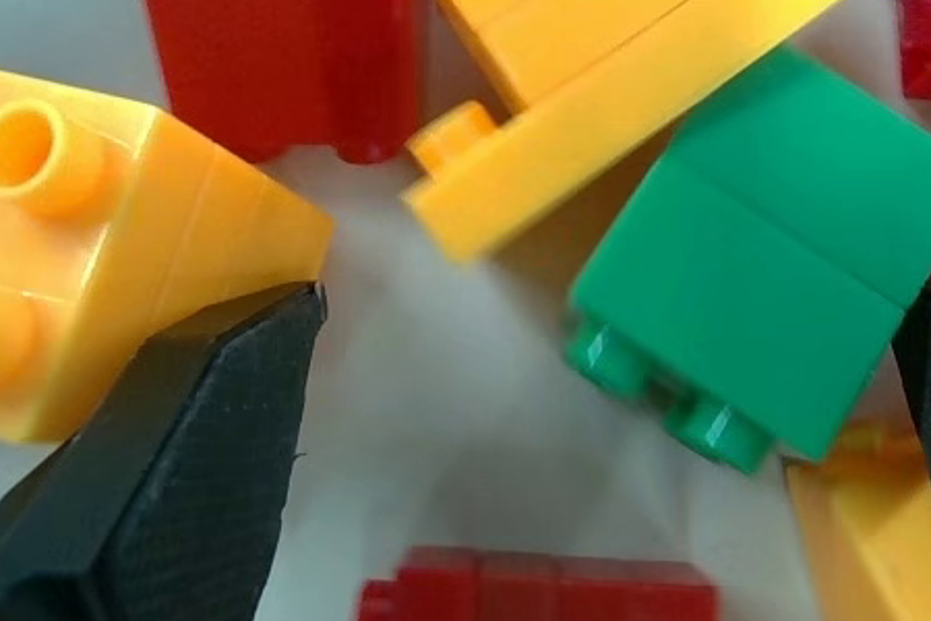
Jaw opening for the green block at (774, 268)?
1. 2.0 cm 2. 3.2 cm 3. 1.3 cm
2
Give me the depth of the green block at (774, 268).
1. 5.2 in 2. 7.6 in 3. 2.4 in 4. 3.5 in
4
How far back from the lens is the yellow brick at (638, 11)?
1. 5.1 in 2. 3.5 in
2
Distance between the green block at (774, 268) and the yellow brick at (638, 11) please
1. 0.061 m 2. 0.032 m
2
